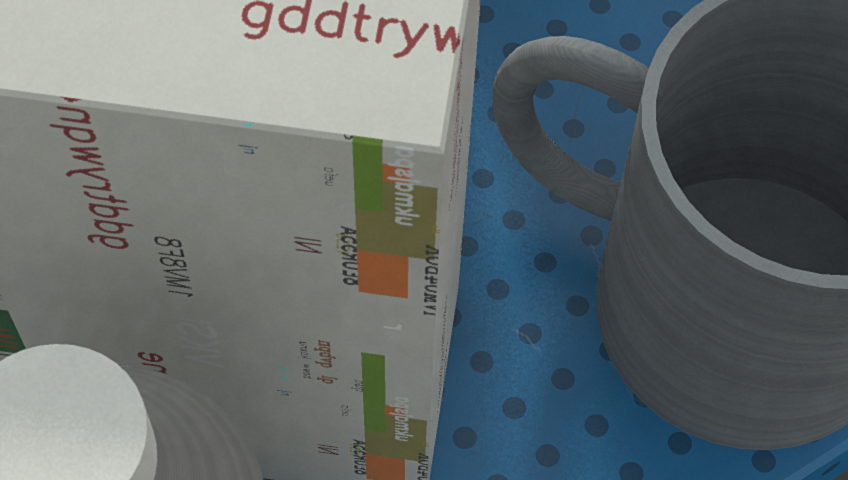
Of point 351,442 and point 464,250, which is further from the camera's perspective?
point 464,250

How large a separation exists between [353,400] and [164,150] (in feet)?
0.33

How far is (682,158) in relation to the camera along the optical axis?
43.3 cm

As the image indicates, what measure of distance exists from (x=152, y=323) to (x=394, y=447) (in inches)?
2.77

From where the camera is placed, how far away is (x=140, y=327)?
1.127ft

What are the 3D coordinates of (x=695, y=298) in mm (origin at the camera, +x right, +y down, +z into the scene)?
(59, 13, 367)

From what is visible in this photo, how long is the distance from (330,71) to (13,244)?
82 millimetres

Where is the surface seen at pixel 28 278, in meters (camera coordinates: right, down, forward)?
(-0.077, 0.007, 0.330)

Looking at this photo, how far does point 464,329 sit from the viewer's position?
1.427 feet

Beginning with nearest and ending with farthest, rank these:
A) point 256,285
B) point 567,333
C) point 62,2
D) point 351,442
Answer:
point 62,2 → point 256,285 → point 351,442 → point 567,333

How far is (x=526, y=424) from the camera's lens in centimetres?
42.3

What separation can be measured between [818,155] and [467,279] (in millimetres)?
95

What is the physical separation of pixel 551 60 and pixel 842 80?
0.242 ft

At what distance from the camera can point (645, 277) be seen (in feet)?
1.25

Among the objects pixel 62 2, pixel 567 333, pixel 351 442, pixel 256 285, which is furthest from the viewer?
pixel 567 333

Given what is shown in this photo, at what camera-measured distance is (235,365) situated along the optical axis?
35.4 cm

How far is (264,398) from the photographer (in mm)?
368

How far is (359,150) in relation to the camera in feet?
0.88

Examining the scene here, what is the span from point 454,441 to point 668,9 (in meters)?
0.14

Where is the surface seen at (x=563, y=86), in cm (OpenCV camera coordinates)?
(3.8, -4.2, 46.9)

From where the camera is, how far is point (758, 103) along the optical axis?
1.375 feet
